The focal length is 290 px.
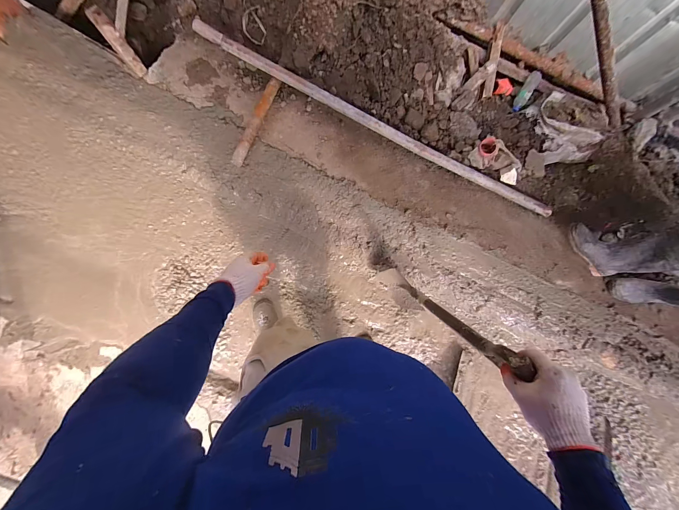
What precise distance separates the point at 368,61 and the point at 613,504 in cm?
149.8

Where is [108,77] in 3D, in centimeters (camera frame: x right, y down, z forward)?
(-103.2, -78.9, 128.8)

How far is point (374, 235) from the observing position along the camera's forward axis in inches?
51.31

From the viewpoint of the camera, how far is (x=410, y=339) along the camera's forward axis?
4.551 ft

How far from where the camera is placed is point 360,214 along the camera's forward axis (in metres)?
1.31

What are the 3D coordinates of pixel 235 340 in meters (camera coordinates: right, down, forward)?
(-0.459, 0.374, 1.269)

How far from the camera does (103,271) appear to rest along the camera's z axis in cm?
121.2

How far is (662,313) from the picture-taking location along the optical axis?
1.32 meters

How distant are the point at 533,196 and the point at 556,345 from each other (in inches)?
27.75

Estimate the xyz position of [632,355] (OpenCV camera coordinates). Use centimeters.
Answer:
(134.8, 46.1, 132.8)

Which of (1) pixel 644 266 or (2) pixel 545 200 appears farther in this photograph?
(2) pixel 545 200

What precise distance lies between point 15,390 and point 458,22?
94.14 inches

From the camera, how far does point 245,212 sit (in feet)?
4.44

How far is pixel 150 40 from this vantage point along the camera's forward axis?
1.54 meters

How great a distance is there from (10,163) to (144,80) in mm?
643

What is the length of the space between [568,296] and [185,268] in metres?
1.73

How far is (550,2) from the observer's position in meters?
1.14

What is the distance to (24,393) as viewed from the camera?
1.11 metres

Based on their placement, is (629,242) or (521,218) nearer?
(629,242)

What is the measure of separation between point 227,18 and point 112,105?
66.0 centimetres
